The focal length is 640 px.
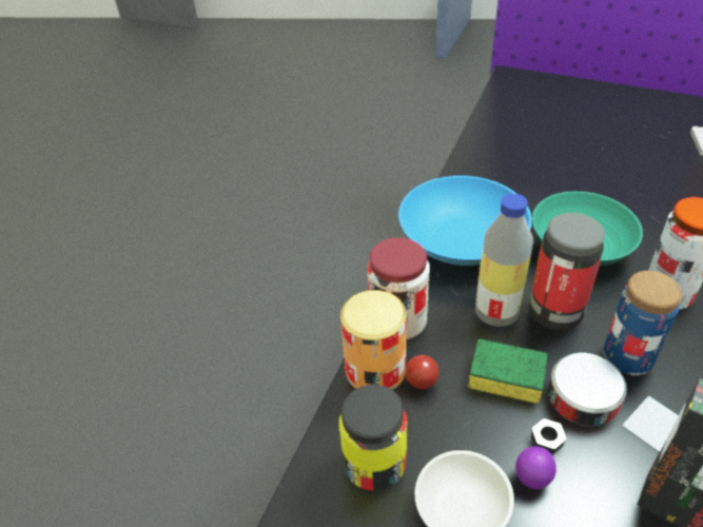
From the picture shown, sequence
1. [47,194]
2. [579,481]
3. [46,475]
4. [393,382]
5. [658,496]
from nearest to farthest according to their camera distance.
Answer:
[658,496], [579,481], [393,382], [46,475], [47,194]

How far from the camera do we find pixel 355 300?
0.729m

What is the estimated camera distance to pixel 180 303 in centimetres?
204.3

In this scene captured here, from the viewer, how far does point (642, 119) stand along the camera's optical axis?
119.1 centimetres

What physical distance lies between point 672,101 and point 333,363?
1104 millimetres

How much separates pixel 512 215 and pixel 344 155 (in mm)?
1938

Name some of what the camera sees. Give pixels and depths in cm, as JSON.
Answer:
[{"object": "jar", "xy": [402, 277], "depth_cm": 74.4}, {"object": "ball", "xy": [422, 372], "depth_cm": 74.2}]

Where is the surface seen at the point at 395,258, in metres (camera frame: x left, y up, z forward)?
(-0.053, 0.006, 0.763)

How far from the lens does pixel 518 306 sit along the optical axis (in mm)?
818

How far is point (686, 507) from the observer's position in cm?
60.1

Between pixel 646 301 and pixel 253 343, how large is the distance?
1.383 meters

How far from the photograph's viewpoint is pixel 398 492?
26.49 inches

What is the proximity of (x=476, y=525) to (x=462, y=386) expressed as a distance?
17.4cm

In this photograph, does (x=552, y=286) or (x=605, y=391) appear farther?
(x=552, y=286)

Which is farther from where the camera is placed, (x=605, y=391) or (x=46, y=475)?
(x=46, y=475)

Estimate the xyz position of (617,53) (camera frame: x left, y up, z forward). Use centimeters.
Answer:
(-54.0, 42.8, 126.0)

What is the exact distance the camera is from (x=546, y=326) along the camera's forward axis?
818 mm

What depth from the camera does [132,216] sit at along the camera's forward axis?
7.798 feet
